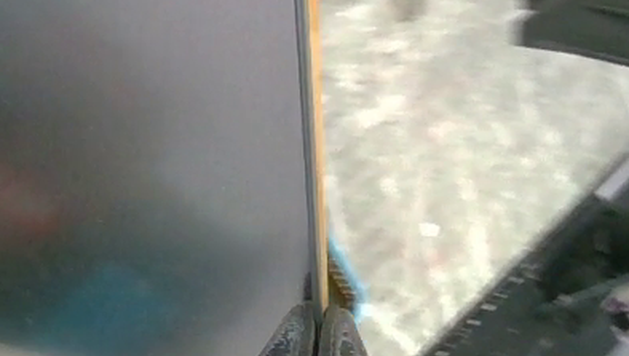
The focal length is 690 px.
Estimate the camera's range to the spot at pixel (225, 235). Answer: 14.4 cm
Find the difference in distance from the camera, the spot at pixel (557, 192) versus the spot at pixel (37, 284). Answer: 45.6 cm
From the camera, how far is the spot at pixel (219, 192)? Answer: 13.8 cm
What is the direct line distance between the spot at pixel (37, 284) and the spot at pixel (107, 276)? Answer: 2.1 cm
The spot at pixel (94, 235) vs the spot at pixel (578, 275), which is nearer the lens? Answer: The spot at pixel (94, 235)
